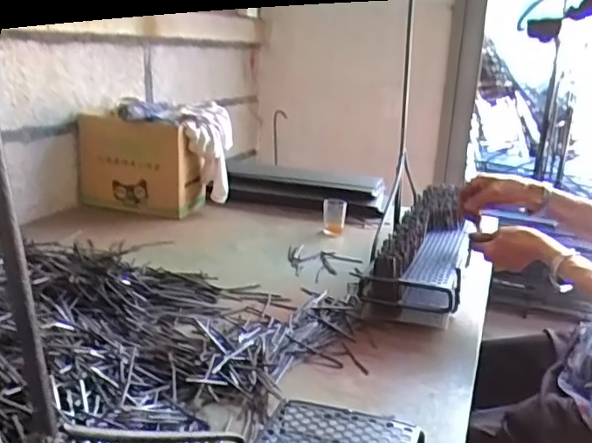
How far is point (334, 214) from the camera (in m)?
1.352
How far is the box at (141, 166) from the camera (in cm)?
150.9
